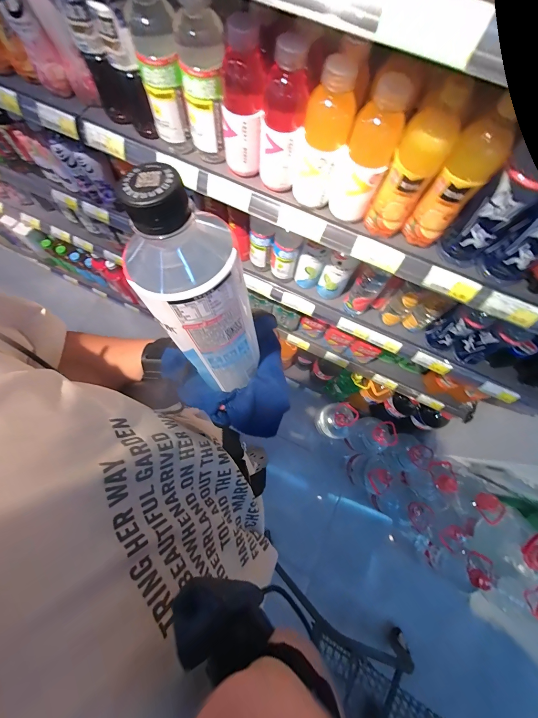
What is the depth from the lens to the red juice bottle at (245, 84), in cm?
44.6
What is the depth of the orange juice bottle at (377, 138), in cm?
42.5
